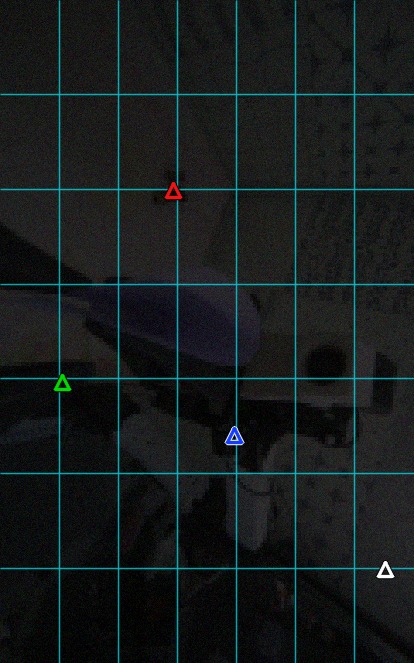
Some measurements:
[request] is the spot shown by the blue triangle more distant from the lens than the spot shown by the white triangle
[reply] No
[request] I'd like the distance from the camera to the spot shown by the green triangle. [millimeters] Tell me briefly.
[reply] 75 mm from the camera.
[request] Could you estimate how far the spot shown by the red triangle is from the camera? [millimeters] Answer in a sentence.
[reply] That's 583 mm.
